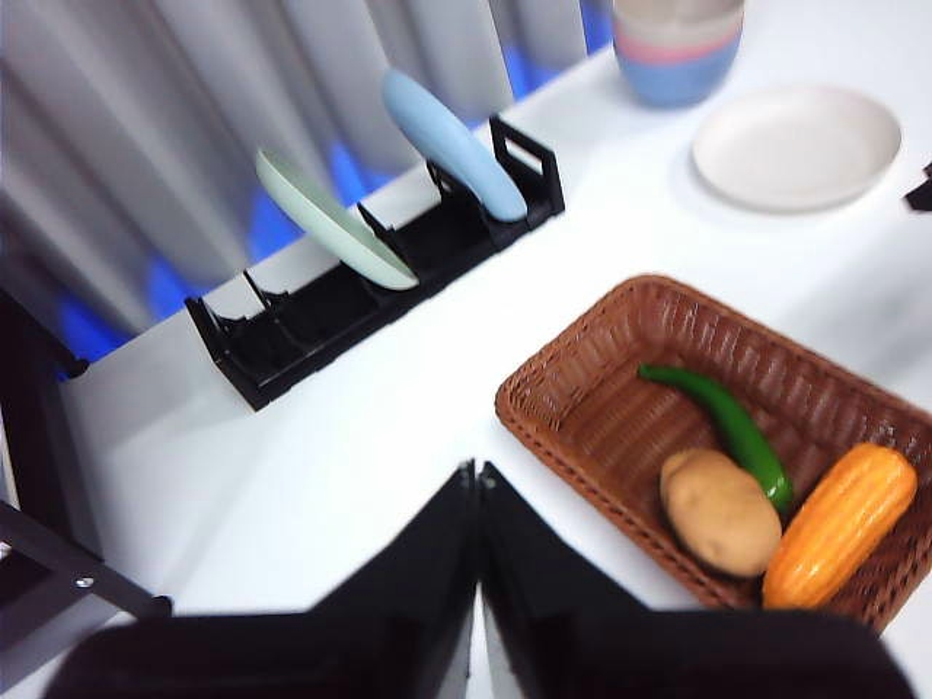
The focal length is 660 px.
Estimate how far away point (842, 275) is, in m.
0.604
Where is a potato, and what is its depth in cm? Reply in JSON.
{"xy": [720, 511], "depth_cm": 43.0}
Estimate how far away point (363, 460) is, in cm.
60.6
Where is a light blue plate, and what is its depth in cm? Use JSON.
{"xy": [450, 141], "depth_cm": 60.6}
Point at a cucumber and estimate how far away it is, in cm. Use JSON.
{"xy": [730, 424], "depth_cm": 50.4}
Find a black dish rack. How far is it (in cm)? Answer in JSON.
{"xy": [324, 315], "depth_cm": 71.1}
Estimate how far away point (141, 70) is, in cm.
64.8
